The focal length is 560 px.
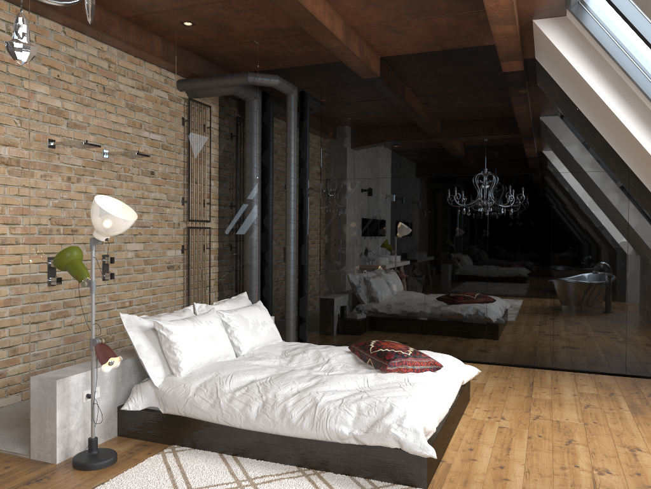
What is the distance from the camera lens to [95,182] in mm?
3840

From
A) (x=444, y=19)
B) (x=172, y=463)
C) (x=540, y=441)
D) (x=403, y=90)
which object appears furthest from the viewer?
(x=403, y=90)

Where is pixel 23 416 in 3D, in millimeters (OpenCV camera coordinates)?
(-2237, 1271, 4182)

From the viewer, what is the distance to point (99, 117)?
3.87 m

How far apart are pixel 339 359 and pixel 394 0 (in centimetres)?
305

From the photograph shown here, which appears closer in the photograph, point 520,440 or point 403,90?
point 520,440

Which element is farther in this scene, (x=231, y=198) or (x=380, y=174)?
(x=380, y=174)

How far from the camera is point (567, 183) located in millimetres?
5683

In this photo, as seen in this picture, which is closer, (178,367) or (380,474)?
(380,474)

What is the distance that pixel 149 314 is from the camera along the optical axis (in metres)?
4.37

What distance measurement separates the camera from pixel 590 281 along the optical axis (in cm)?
562

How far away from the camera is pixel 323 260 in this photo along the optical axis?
6673 mm

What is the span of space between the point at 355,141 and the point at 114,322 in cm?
355

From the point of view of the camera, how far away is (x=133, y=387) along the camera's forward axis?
3915mm

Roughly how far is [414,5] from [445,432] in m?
3.55

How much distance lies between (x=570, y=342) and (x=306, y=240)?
309cm

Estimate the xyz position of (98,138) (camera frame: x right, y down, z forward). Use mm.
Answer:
(-1554, -724, 3855)

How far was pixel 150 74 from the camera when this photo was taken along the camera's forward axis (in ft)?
14.3

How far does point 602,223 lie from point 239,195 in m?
3.60

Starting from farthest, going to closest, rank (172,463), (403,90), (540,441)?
(403,90) > (540,441) > (172,463)

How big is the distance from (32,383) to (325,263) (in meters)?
3.78

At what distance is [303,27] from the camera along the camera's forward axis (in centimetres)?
486

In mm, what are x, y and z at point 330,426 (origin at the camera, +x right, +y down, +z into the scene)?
(27, 1026, 3176)
